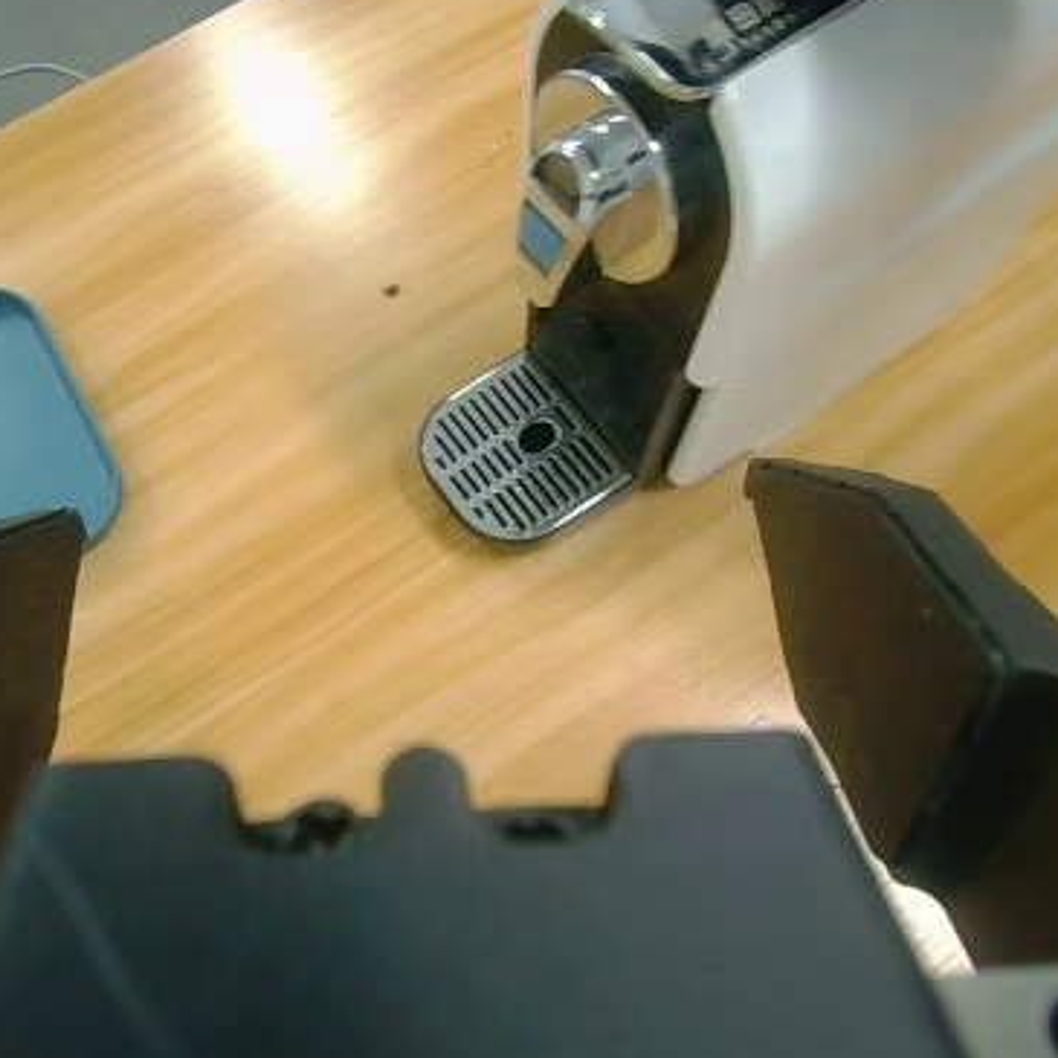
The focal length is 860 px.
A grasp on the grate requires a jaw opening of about 72mm.
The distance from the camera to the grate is 394mm.
